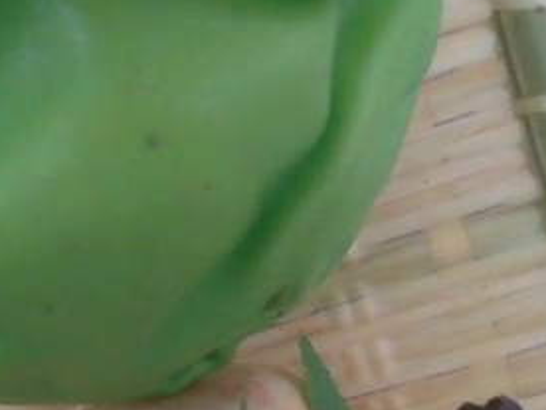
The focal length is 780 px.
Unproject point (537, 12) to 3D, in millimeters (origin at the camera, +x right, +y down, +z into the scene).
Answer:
(32, -23, 102)

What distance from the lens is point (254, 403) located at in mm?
71

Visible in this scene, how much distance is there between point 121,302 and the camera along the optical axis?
1.84 inches

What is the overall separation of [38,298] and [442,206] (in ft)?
0.22

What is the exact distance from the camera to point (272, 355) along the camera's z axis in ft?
0.33

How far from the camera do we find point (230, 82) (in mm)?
44

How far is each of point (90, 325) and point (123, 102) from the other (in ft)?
0.05

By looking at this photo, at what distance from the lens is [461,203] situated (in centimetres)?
10.2

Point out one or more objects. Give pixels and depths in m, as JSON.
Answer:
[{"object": "green fruit", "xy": [18, 86], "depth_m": 0.039}]

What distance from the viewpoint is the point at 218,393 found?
0.07 m

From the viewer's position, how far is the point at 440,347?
0.10 metres

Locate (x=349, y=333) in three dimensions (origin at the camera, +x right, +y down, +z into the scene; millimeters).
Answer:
(10, 17, 102)

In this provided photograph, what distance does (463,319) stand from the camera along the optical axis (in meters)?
0.10
